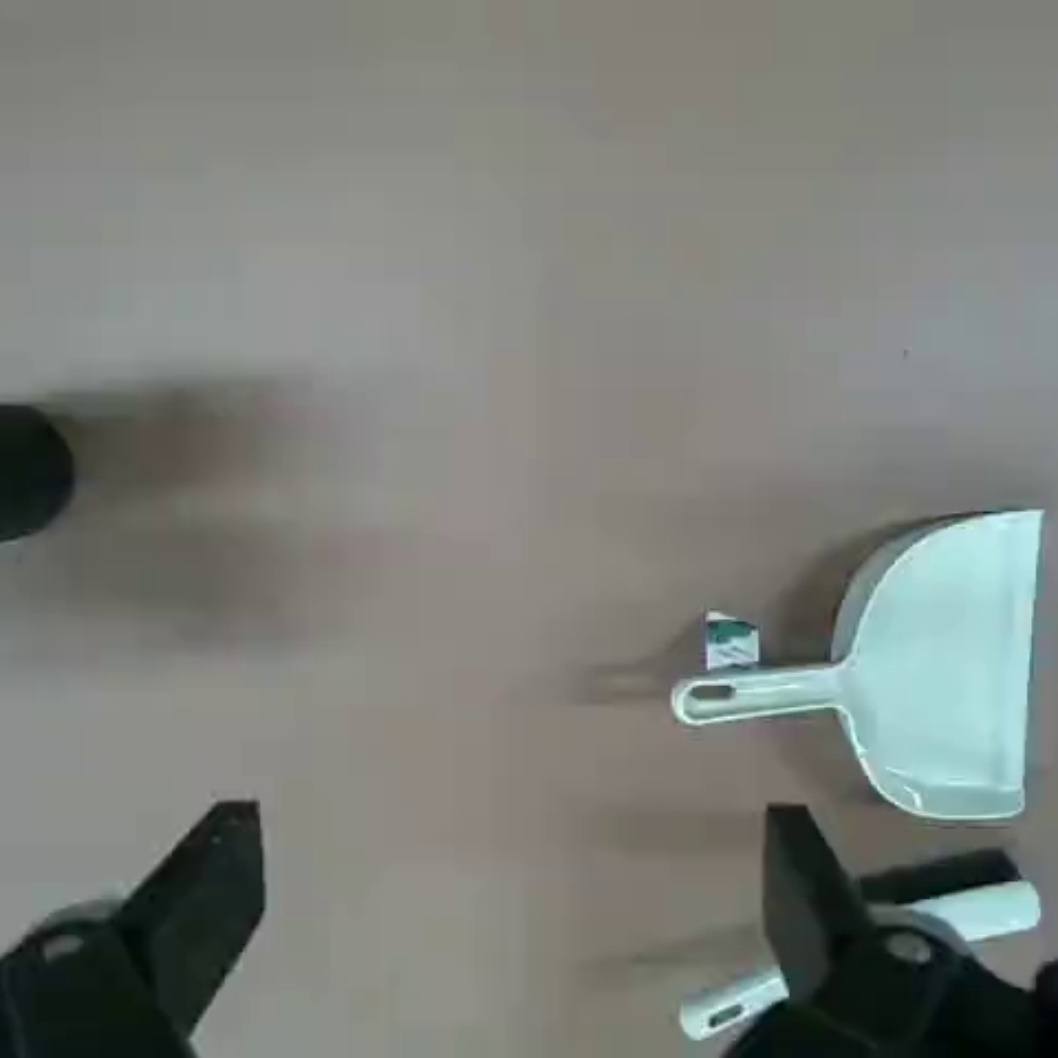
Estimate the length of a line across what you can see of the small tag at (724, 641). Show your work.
True span ≈ 4.1 cm
Edge pixels: (704, 641), (759, 641)
Span in the image = 759 - 704 = 55 px
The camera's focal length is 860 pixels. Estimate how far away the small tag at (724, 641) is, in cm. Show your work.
Depth = focal length × true span / span in the image = 860 × 4.1 / 55 = 64.1 cm
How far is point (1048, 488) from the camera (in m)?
0.633
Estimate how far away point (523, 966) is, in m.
0.669
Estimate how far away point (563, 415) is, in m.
0.615
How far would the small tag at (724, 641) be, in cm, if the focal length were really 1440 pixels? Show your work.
Depth = focal length × true span / span in the image = 1440 × 4.1 / 55 = 107.3 cm
